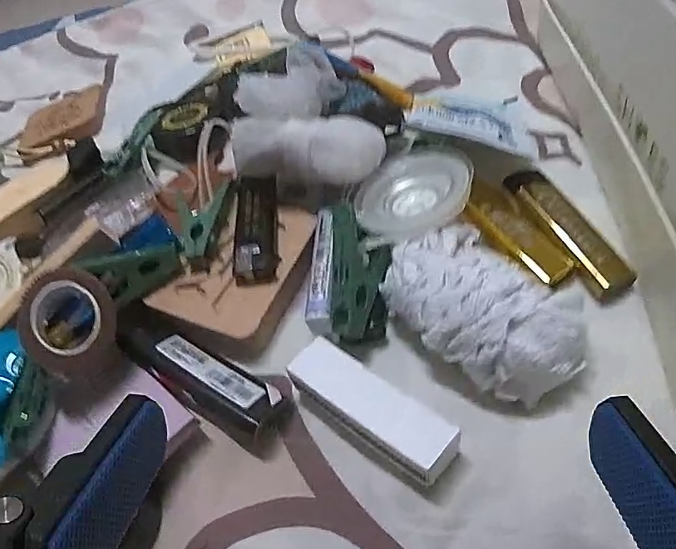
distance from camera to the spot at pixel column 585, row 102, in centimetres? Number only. 25.3
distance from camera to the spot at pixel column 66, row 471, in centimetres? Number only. 8.1
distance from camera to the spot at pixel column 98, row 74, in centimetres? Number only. 39.7
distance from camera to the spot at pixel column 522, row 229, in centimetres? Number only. 22.2
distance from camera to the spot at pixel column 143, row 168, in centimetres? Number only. 28.0
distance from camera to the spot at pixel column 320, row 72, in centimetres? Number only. 23.7
